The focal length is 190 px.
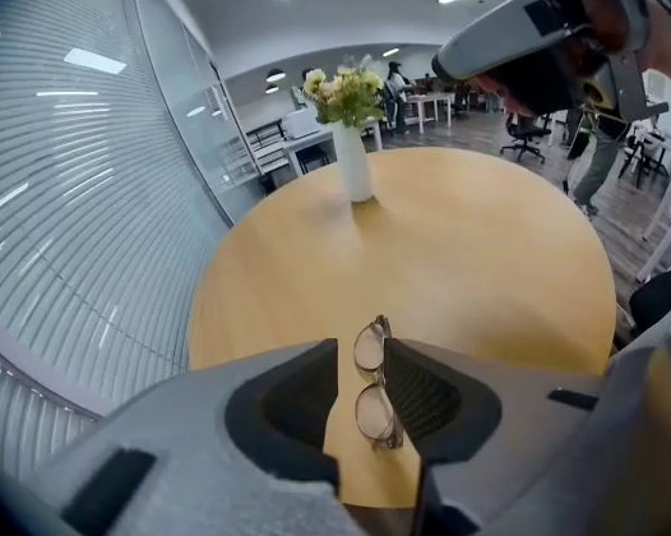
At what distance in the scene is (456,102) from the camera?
3282mm

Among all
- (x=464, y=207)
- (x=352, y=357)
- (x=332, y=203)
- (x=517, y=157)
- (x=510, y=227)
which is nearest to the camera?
(x=352, y=357)

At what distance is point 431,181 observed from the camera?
1.505 feet

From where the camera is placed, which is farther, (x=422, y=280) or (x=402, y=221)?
(x=402, y=221)

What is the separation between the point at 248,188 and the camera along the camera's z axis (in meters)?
2.046

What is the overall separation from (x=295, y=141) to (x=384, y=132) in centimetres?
330.6

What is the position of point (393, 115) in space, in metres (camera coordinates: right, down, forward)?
(1.241, -3.442, 3.432)

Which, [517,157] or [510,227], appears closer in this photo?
[510,227]

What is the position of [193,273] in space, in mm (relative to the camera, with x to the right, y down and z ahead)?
(-503, 30, 618)

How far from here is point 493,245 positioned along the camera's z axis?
268mm

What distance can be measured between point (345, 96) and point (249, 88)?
545.0 cm

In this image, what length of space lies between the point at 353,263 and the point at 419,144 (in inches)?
140.65

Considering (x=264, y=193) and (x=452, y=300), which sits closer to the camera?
(x=452, y=300)

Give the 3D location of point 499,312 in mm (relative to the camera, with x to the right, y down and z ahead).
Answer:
(214, 65, 202)

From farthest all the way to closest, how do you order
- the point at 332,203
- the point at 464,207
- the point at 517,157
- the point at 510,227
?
1. the point at 517,157
2. the point at 332,203
3. the point at 464,207
4. the point at 510,227

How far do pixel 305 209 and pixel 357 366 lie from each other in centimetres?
45.6

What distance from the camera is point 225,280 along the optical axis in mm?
446

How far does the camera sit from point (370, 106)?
0.322m

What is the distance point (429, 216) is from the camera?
371 mm

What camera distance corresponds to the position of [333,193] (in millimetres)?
578

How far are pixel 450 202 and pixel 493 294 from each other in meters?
0.253

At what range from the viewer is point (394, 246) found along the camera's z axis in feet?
1.133

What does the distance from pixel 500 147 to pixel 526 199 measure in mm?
3237
